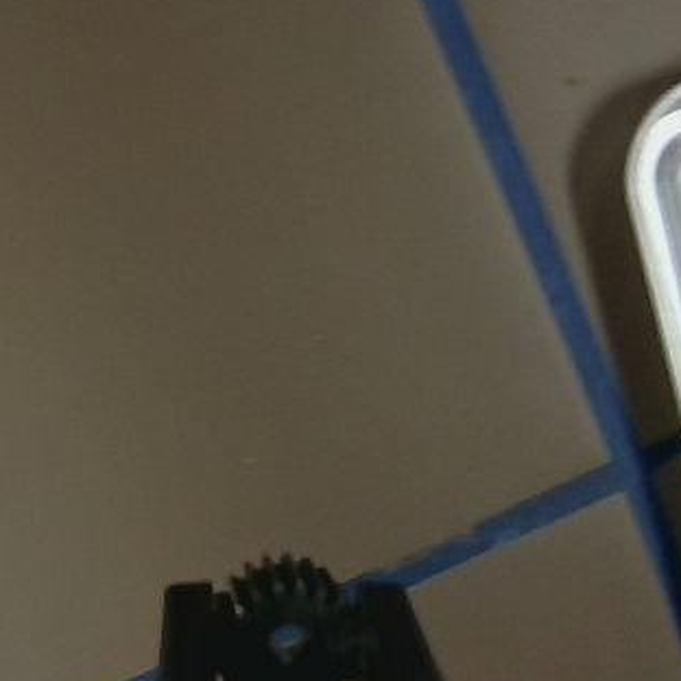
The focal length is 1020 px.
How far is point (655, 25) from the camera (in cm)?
28.1
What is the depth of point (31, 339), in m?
0.276
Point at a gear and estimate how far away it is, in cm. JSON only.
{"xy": [284, 664], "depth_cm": 13.5}
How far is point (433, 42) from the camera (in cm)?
27.6
